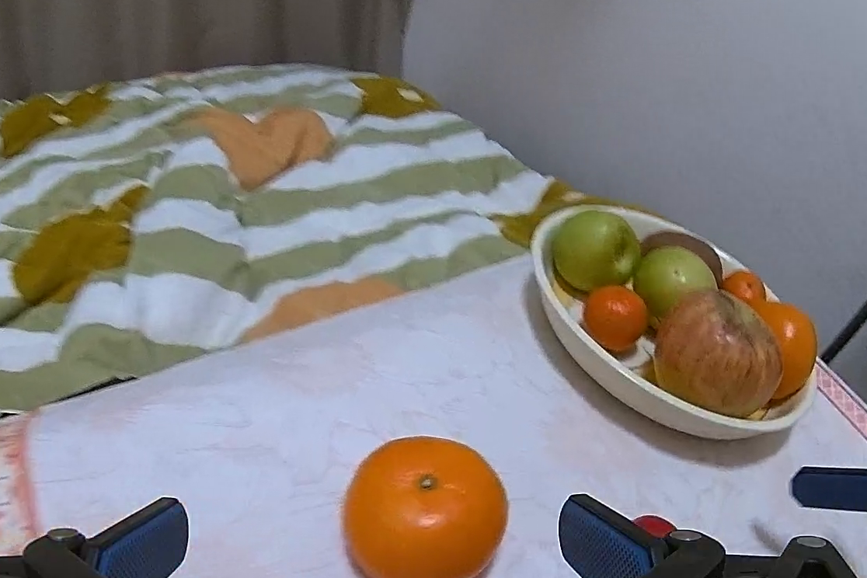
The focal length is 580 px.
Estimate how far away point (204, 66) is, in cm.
119.1
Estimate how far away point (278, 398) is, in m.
0.260
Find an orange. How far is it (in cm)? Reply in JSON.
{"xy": [425, 513], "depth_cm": 18.4}
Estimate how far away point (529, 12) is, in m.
0.920
